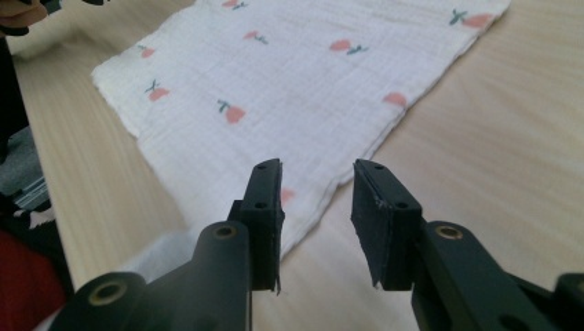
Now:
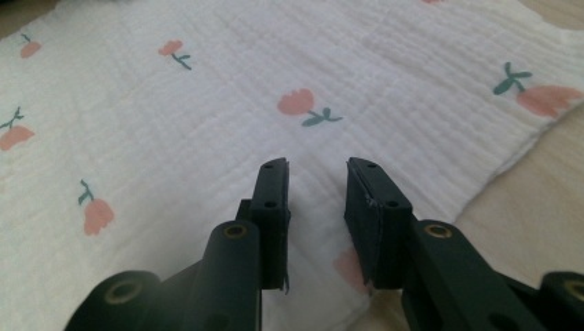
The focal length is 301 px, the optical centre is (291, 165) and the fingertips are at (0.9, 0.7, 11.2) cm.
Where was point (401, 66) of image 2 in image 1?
[396, 22]
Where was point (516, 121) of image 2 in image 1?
[461, 34]
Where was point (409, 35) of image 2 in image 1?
[398, 6]
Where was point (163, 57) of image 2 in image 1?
[248, 39]
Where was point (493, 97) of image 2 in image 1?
[448, 26]
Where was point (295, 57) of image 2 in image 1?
[332, 26]
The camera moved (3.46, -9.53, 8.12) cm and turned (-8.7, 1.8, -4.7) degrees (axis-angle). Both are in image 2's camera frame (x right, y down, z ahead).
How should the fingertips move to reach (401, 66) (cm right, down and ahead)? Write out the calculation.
In image 1: (396, 22)
Lens distortion: small
Corrected for the turn = (396, 22) rotated by (8.7, -1.8, 4.7) degrees = (408, -27)
Disparity in y = -27 - 66 = -93 px
Pixels from centre = -27 - 165 = -192 px
Depth = (focal length × move down - pixels from centre × move ahead) / disparity = (301 × (-9.53) - (-192) × 8.12) / (-93) = (-2868.53 - (-1559.04)) / (-93) = -1309.49 / (-93) = 14.1 cm
Right of the camera = (x - centre x) × depth / focal length = (401 - 291) × 14.1 / 301 = 5.2 cm
Down from the camera = (y - centre y) × depth / focal length = (66 - 165) × 14.1 / 301 = -4.6 cm
From the fingertips = (right, down, depth) - fingertips = (5.2, -4.6, 14.1) - (0.9, 0.7, 11.2) = (4.3, -5.3, 2.9) cm
Is that point where the fingertips would close? no
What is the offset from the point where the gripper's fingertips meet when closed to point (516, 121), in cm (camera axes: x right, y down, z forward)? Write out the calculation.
In image 1: (461, 34)
Lens distortion: small
Corrected for the turn = (461, 34) rotated by (8.7, -1.8, 4.7) degrees = (474, -6)
Disparity in y = -6 - 121 = -127 px
Pixels from centre = -6 - 165 = -171 px
Depth = (focal length × move down - pixels from centre × move ahead) / disparity = (301 × (-9.53) - (-171) × 8.12) / (-127) = (-2868.53 - (-1388.52)) / (-127) = -1480.01 / (-127) = 11.7 cm
Right of the camera = (x - centre x) × depth / focal length = (516 - 291) × 11.7 / 301 = 8.7 cm
Down from the camera = (y - centre y) × depth / focal length = (121 - 165) × 11.7 / 301 = -1.7 cm
From the fingertips = (right, down, depth) - fingertips = (8.7, -1.7, 11.7) - (0.9, 0.7, 11.2) = (7.8, -2.4, 0.5) cm
Is that point where the fingertips would close? no
